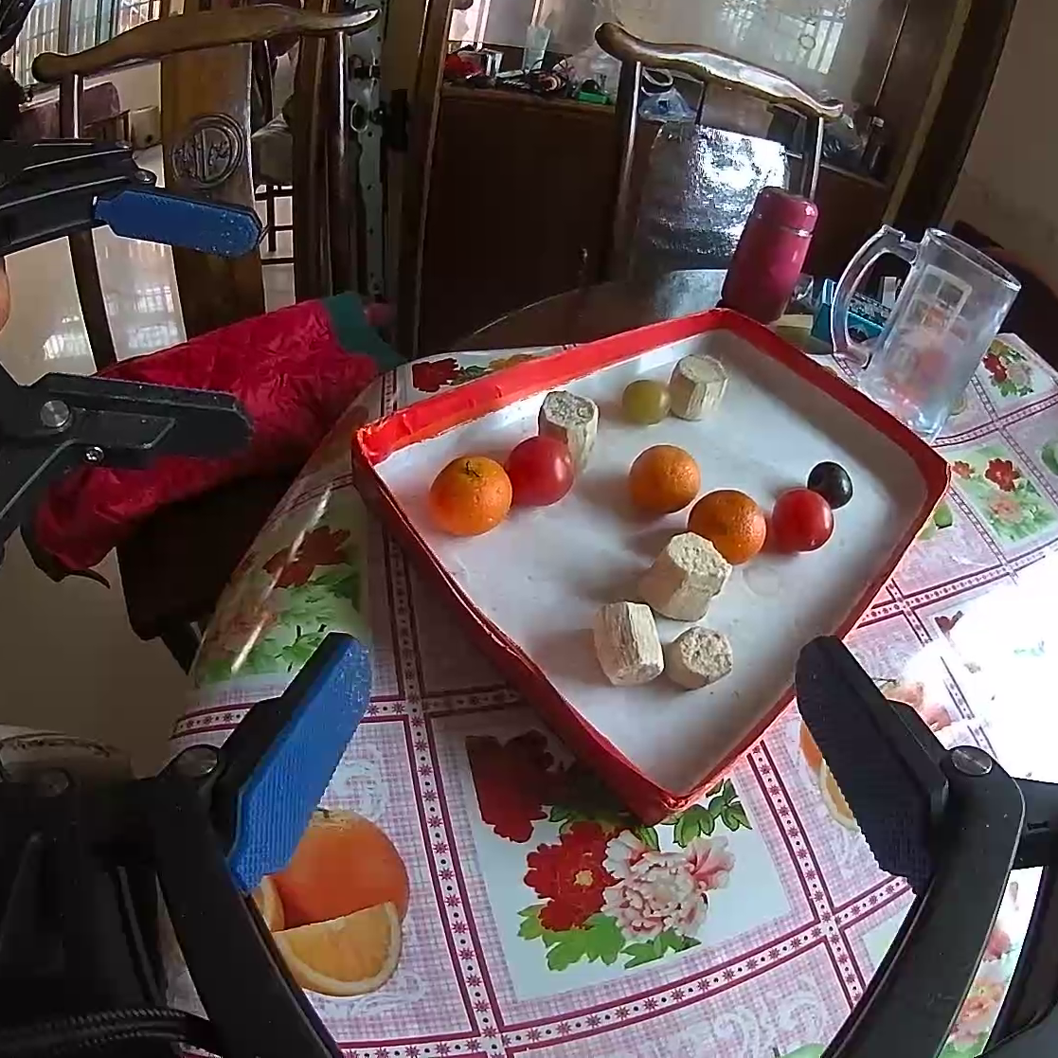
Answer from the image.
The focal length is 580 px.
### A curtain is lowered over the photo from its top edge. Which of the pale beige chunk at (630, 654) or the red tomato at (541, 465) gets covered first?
the red tomato

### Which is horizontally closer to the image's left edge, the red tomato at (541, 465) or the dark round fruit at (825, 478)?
the red tomato

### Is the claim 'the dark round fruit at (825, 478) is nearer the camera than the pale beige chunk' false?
yes

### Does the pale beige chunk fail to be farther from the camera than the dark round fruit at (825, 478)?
yes

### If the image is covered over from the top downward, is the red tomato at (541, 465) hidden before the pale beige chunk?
yes

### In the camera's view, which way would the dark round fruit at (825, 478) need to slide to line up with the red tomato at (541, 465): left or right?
left

